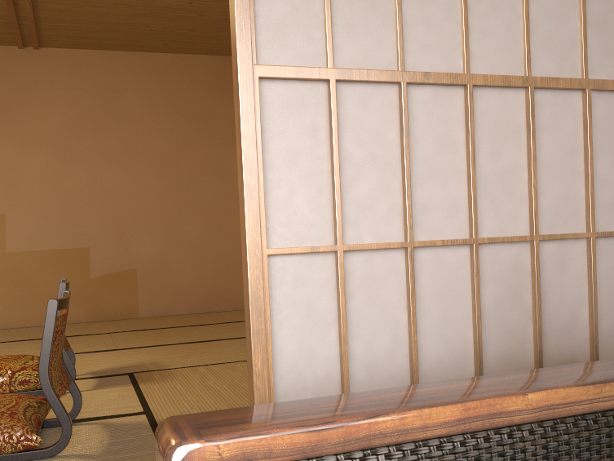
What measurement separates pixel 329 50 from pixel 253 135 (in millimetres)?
204

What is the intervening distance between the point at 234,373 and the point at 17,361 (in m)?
1.08

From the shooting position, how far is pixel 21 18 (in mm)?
5854

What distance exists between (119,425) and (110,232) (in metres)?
4.18

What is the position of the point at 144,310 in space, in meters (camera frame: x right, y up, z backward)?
(-1.54, -0.76, -6.94)

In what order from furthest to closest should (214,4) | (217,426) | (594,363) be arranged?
1. (214,4)
2. (594,363)
3. (217,426)

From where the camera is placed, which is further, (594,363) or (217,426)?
(594,363)

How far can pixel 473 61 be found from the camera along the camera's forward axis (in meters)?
3.01

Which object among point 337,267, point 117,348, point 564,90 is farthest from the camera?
point 117,348

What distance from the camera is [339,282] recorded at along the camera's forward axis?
1.23 m

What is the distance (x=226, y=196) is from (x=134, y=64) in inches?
58.3

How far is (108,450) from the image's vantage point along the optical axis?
256cm

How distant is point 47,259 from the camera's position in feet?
22.0

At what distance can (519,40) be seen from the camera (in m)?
2.88

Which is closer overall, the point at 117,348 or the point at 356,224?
the point at 356,224

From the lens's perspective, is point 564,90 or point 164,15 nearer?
point 564,90

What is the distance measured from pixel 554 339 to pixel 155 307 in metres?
4.72

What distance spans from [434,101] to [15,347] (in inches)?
154

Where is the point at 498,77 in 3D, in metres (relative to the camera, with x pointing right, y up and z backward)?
(0.35, 0.28, -1.33)

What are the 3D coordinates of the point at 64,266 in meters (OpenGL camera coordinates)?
(-2.21, -0.33, -6.73)

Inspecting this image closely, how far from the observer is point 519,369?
2.60m

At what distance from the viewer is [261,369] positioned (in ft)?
3.87

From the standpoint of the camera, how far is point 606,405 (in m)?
0.89
